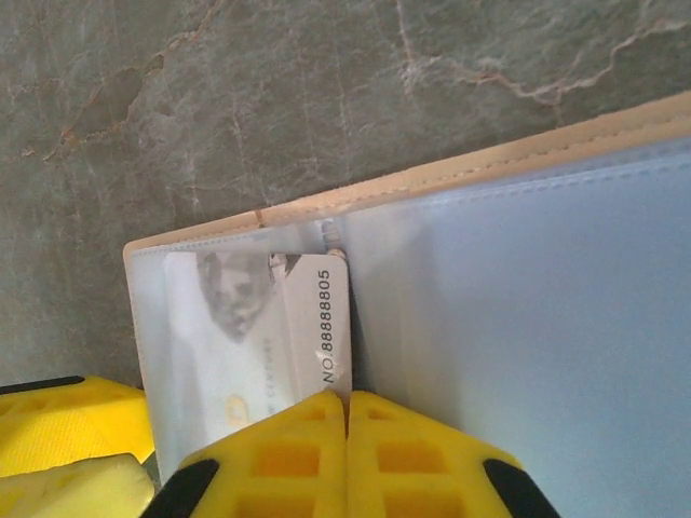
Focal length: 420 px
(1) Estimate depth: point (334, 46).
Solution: The camera is 9.0 cm from point (334, 46).
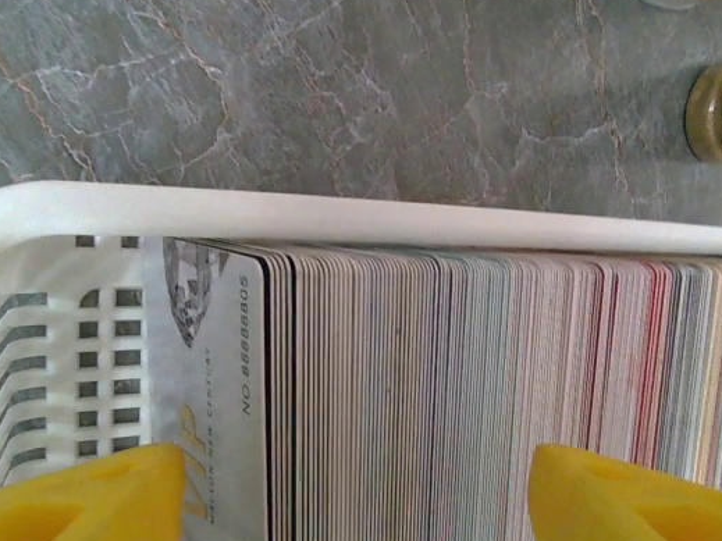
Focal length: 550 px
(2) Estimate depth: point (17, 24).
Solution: The camera is 11.2 cm from point (17, 24).
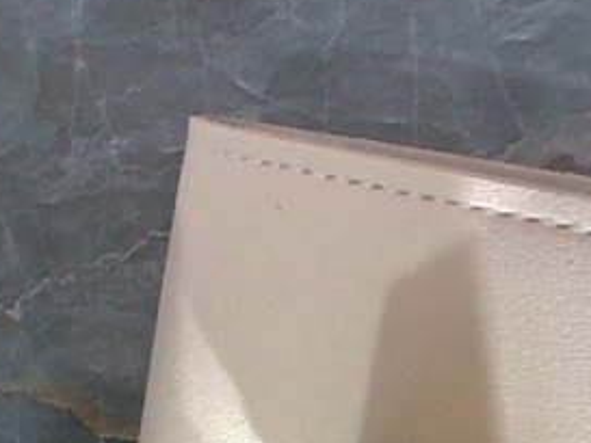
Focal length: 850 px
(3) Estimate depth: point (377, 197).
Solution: The camera is 9.6 cm from point (377, 197).
